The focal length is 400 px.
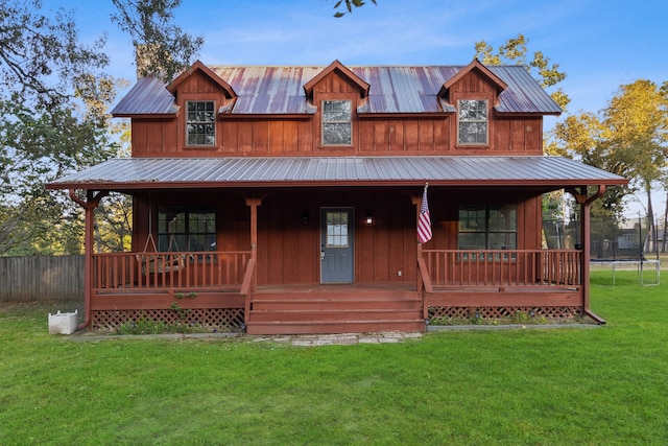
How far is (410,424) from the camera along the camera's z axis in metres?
4.04

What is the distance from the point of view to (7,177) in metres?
12.6

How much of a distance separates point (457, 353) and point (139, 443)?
4.66 metres

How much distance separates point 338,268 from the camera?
10.6m

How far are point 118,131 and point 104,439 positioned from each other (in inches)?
878

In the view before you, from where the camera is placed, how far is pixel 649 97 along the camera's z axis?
25453 mm

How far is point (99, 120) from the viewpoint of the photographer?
46.4 feet

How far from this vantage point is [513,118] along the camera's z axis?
1083cm

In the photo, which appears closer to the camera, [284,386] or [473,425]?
[473,425]

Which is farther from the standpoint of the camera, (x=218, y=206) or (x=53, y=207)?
(x=53, y=207)

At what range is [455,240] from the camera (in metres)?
10.6

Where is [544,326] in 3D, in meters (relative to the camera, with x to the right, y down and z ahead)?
(4.39, 2.16, 8.27)

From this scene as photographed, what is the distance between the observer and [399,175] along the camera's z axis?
8594 mm

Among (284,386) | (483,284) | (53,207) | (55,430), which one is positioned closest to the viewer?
(55,430)

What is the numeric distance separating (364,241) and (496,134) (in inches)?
183

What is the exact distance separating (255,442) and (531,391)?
3.34 m

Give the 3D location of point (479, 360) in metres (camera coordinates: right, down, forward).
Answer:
(2.20, 2.08, 5.99)

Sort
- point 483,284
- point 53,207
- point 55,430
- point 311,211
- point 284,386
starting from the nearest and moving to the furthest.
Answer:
1. point 55,430
2. point 284,386
3. point 483,284
4. point 311,211
5. point 53,207

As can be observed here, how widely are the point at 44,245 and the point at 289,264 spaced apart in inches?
601

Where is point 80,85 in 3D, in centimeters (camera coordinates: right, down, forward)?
(-662, -360, 1038)

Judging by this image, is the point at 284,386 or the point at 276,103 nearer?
the point at 284,386

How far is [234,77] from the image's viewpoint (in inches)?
489

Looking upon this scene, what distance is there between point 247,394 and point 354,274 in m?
5.98
